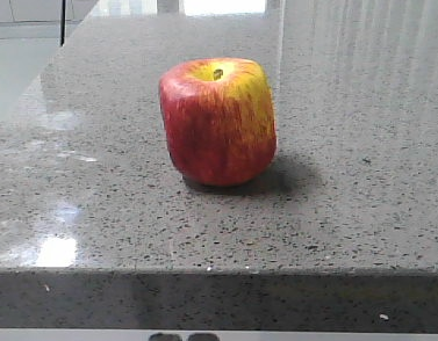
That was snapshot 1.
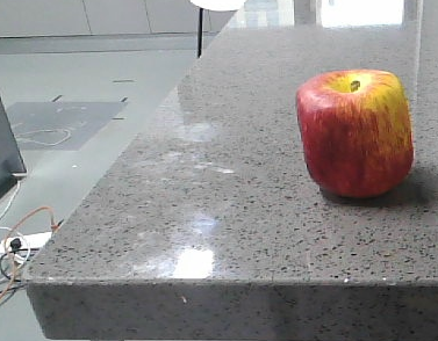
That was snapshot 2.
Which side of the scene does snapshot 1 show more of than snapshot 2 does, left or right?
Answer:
Right.
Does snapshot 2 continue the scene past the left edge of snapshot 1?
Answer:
Yes.
